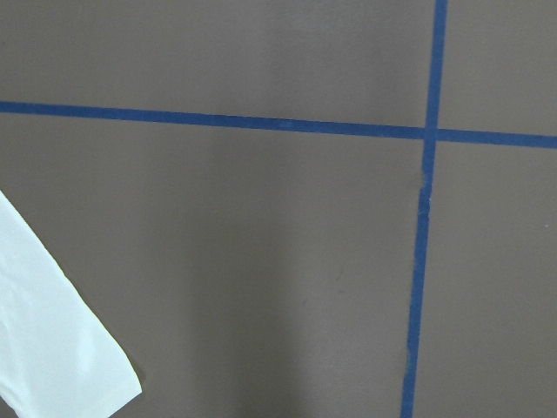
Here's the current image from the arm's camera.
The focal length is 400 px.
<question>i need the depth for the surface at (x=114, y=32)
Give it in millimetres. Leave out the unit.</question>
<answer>351</answer>
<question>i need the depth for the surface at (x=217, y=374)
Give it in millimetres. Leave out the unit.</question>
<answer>352</answer>
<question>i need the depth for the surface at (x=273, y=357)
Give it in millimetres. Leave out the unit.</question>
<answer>348</answer>
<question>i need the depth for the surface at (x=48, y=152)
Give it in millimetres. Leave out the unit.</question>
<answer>358</answer>
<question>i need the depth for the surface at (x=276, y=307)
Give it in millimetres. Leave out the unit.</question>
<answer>347</answer>
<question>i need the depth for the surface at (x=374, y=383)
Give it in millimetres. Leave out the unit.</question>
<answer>343</answer>
